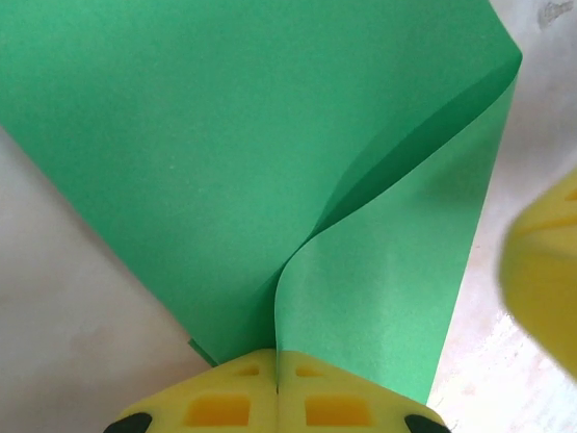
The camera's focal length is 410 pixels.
3D distance between the spot at x=214, y=403 and the spot at x=64, y=389 ... 0.028m
estimated depth of the spot at x=427, y=31 ... 0.092m
distance from camera to the spot at x=64, y=389 ... 0.072m
